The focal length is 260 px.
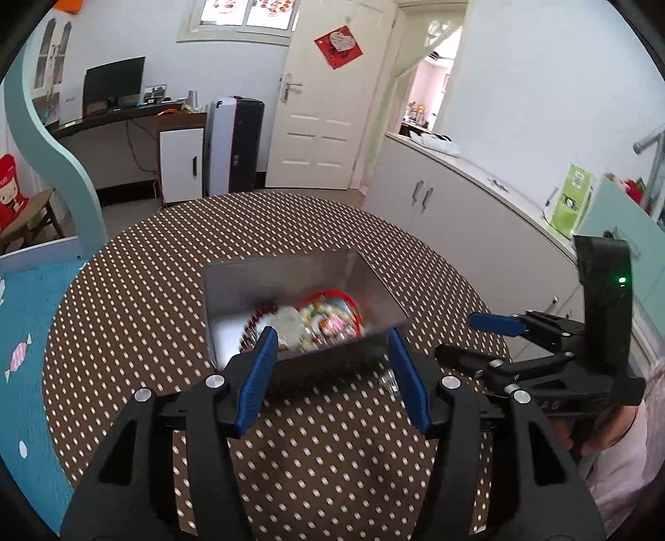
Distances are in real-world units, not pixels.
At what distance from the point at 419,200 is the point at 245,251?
97.9cm

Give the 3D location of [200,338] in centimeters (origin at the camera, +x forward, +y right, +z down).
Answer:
(20.3, -12.0, 6.4)

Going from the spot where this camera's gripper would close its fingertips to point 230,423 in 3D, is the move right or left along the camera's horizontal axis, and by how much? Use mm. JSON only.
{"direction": "left", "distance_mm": 29}

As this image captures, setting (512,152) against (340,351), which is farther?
(512,152)

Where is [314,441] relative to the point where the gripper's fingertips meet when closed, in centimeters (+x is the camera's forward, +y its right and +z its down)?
(3.0, -1.4, 9.5)

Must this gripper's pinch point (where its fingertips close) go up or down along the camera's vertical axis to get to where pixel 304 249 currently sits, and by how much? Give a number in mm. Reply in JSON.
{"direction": "up", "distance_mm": 60}

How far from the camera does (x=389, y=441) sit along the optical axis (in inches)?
6.56

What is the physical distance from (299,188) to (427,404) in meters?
2.349

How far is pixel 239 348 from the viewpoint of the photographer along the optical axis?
0.204 metres

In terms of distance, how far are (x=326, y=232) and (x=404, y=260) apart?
4.95 inches

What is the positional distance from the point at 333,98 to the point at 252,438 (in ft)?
7.403

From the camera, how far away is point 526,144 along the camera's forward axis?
92.7cm

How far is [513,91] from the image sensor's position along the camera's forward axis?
0.871m

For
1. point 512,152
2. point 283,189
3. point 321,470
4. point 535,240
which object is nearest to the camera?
point 321,470

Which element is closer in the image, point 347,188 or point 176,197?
point 176,197

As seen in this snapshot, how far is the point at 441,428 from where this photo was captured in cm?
5.8

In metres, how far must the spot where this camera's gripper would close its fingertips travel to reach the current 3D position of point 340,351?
0.041

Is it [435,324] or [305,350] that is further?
[435,324]

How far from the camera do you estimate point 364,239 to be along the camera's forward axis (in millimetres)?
395

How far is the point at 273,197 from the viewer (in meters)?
0.445

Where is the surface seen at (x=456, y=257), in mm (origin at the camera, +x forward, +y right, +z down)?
(966, 510, -44)

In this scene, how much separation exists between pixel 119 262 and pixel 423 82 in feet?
16.760

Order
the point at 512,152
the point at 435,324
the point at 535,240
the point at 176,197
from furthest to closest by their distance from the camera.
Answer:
the point at 176,197, the point at 512,152, the point at 535,240, the point at 435,324

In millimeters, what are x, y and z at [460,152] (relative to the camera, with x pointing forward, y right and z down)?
(1241, 744, -671)

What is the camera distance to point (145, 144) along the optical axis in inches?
56.02

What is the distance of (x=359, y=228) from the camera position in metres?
0.421

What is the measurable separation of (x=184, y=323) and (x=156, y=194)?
6.725ft
